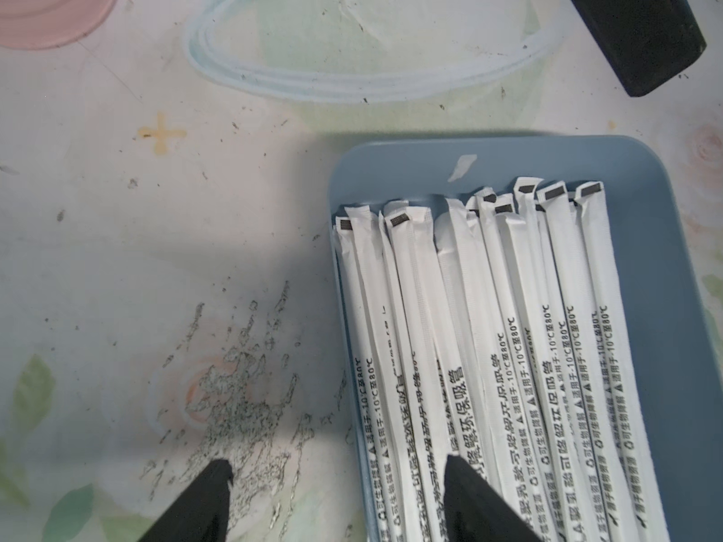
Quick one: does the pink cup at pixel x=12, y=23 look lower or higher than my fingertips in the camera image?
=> higher
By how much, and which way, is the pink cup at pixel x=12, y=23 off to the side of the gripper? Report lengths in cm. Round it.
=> 16 cm left
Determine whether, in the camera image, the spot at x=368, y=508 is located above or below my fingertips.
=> below
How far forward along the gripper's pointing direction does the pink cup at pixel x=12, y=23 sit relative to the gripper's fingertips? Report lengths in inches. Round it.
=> 5 in
